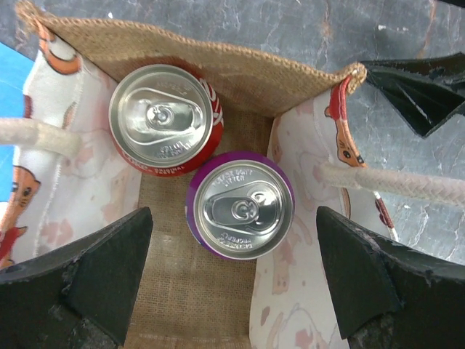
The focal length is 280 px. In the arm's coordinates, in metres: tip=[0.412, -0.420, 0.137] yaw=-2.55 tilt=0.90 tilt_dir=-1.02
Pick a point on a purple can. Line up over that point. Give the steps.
Purple can: at (239, 208)
Spot straight below the gripper: (232, 209)
Offset right in the image: about 0.003 m
Offset up in the image: about 0.001 m
Image right, in the arm's axes = (cos(yaw), sin(yaw)) = (cos(-2.55), sin(-2.55)) = (-0.830, -0.558)
Image up, in the arm's axes = (-sin(yaw), cos(yaw)) = (0.558, -0.830)
Move = offset right * image right + offset up * image up = 0.003 * (-0.830, -0.558) + 0.001 * (0.558, -0.830) = (-0.002, -0.003) m
New position = tip + move = (0.412, -0.420) + (-0.002, -0.003) = (0.410, -0.423) m
Length of the move = sqrt((-0.002)^2 + (-0.003)^2) = 0.004 m
Lined up to begin with (within 0.02 m)? 0.004 < 0.02, so yes
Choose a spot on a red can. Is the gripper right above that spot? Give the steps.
Red can: at (163, 121)
Spot straight below the gripper: (232, 209)
Offset right in the image: about -0.036 m
Offset up in the image: about 0.047 m
Image right, in the arm's axes = (cos(yaw), sin(yaw)) = (cos(-2.55), sin(-2.55)) = (-0.830, -0.558)
Image up, in the arm's axes = (-sin(yaw), cos(yaw)) = (0.558, -0.830)
Move = offset right * image right + offset up * image up = -0.036 * (-0.830, -0.558) + 0.047 * (0.558, -0.830) = (0.056, -0.019) m
New position = tip + move = (0.412, -0.420) + (0.056, -0.019) = (0.468, -0.439) m
Length of the move = sqrt(0.056^2 + (-0.019)^2) = 0.059 m
Lined up (within 0.02 m)? 0.059 >= 0.02, so no
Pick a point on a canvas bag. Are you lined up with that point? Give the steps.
Canvas bag: at (218, 66)
Spot straight below the gripper: (232, 209)
Offset right in the image: about -0.007 m
Offset up in the image: about 0.070 m
Image right, in the arm's axes = (cos(yaw), sin(yaw)) = (cos(-2.55), sin(-2.55)) = (-0.830, -0.558)
Image up, in the arm's axes = (-sin(yaw), cos(yaw)) = (0.558, -0.830)
Move = offset right * image right + offset up * image up = -0.007 * (-0.830, -0.558) + 0.070 * (0.558, -0.830) = (0.045, -0.054) m
New position = tip + move = (0.412, -0.420) + (0.045, -0.054) = (0.457, -0.474) m
Length of the move = sqrt(0.045^2 + (-0.054)^2) = 0.070 m
Lined up (within 0.02 m)? 0.070 >= 0.02, so no
